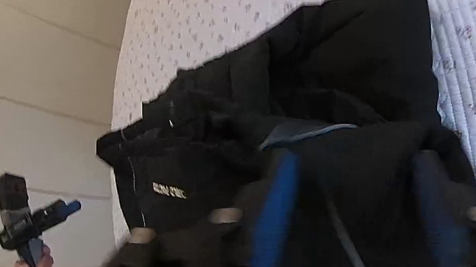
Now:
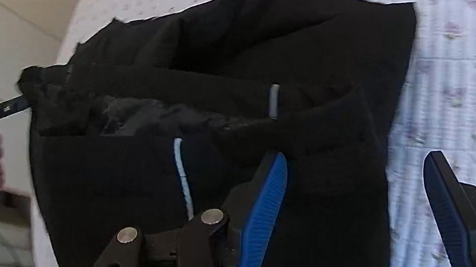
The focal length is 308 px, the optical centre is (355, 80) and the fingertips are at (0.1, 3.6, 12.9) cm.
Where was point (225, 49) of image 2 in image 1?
[297, 54]
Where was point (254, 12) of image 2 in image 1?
[312, 21]
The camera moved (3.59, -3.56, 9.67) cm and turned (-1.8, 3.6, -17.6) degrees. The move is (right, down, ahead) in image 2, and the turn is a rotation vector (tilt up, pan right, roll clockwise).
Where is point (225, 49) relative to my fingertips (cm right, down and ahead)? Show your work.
Match in image 1: (297, 54)
Lens distortion: too large to triangulate
Depth by eye ≈ 23.1 cm
Right of the camera ≈ -10.5 cm
Down from the camera ≈ -2.5 cm
From the fingertips = (right, down, depth) − fingertips = (-10.5, -2.5, 23.1) − (0.1, 3.6, 12.9) = (-10.6, -6.1, 10.2) cm
Is that point where the fingertips would close? no
